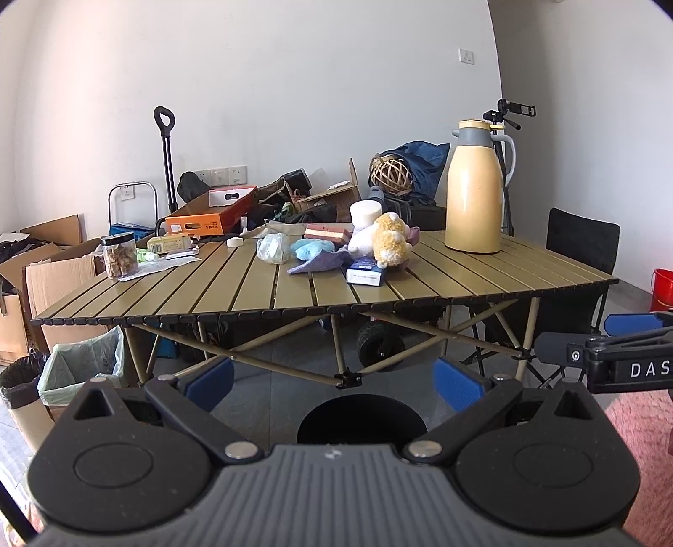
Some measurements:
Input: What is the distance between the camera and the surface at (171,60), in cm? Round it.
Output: Around 112 centimeters.
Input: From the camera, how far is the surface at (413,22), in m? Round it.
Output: That's 1.22 meters.
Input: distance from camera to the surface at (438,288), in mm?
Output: Estimated at 468 millimeters.
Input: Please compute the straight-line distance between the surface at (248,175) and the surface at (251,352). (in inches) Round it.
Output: Approximately 31 inches.
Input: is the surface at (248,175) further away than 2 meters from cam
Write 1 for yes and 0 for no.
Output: 0
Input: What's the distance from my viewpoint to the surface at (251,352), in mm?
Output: Close to 1221 millimeters.
